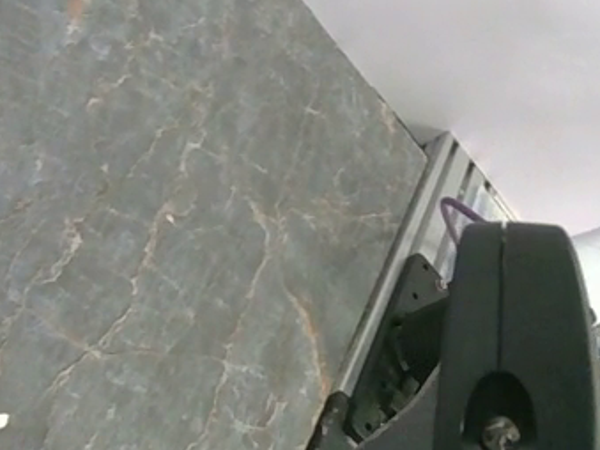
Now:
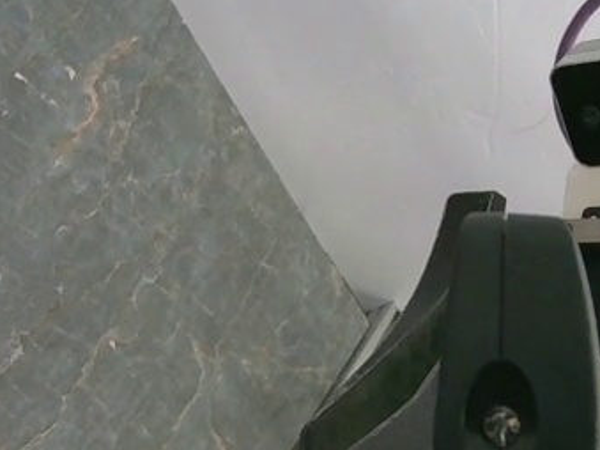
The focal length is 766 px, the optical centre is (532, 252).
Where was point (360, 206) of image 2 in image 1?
[401, 33]
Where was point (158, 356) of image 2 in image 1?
[219, 224]
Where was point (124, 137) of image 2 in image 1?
out of view
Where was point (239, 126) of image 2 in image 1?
out of view
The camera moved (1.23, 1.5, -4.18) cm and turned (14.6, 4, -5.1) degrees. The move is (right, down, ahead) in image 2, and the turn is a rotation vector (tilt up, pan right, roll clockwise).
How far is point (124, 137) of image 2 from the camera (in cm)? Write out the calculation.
Match in image 1: out of view, so can't triangulate
Estimated depth ≈ 56.5 cm
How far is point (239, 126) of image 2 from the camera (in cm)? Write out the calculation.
Match in image 1: out of view, so can't triangulate
Estimated depth ≈ 72.3 cm
